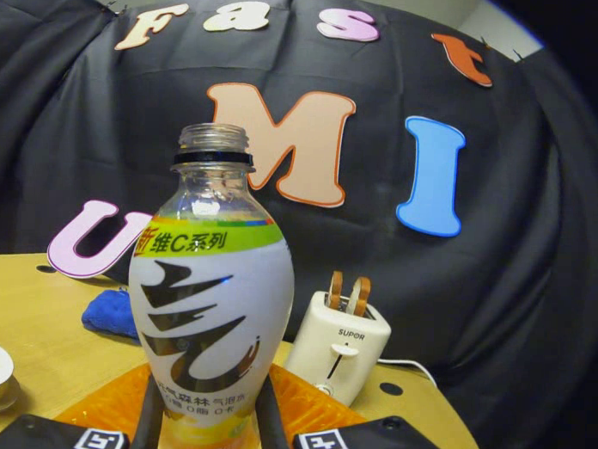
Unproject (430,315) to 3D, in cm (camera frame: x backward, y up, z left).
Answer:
(-55.9, -21.9, -32.3)

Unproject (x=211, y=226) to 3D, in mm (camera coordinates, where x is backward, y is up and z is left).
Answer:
(-79, -1, 26)

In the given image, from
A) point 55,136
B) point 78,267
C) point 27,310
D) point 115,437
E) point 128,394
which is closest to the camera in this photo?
point 115,437

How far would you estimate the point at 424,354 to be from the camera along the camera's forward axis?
1.816 feet

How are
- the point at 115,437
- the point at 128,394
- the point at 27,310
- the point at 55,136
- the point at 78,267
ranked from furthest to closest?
the point at 55,136, the point at 78,267, the point at 27,310, the point at 128,394, the point at 115,437

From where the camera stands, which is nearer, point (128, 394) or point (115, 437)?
point (115, 437)

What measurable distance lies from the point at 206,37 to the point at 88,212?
0.806 m

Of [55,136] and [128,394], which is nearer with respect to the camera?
[128,394]

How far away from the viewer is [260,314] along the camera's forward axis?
8.1cm

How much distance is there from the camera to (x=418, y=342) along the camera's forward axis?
0.561 meters

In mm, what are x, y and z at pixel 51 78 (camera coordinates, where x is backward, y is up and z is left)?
(-658, 780, 965)

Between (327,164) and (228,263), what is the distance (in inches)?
23.66

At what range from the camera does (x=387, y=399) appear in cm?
41.0

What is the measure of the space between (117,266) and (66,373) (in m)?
0.508

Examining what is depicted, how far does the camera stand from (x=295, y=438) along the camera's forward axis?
65mm

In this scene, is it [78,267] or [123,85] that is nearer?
[78,267]

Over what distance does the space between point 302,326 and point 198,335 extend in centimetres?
33.6

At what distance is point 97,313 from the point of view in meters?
0.360

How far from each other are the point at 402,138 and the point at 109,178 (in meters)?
0.900

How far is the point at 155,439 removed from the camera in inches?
2.33

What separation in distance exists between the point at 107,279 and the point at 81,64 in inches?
43.88

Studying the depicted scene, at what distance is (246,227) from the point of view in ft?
0.277

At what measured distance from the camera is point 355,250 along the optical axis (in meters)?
0.621
